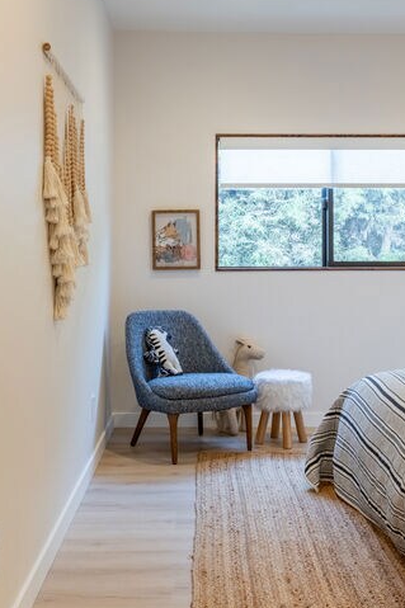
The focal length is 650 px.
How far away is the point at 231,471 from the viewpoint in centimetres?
362

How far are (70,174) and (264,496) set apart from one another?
178cm

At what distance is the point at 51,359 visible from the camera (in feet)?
8.36

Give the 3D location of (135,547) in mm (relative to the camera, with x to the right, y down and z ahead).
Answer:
(-270, 979, 2699)

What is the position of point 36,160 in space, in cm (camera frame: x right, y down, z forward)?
(-58, -50, 222)

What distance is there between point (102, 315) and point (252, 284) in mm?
1100

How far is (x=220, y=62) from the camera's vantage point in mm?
4414

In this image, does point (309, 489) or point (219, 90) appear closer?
point (309, 489)

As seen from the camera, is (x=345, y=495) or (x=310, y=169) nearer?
(x=345, y=495)

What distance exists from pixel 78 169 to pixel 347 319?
7.76 feet

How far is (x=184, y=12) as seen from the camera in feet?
13.2

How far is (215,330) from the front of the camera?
14.9 ft

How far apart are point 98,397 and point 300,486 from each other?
1.28 metres

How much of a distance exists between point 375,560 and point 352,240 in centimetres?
252

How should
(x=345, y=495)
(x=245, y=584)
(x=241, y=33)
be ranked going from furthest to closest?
(x=241, y=33) > (x=345, y=495) > (x=245, y=584)

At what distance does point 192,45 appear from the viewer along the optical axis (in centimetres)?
441

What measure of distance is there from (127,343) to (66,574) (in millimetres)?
1755

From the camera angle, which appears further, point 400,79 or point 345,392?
point 400,79

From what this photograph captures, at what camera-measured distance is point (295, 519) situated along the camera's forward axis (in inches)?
116

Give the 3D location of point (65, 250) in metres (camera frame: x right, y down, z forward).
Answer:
(-0.53, -0.21, 2.51)

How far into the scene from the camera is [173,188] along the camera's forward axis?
4.48 m

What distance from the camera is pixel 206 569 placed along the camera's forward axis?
2503 mm

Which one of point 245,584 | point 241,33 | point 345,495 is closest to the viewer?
point 245,584
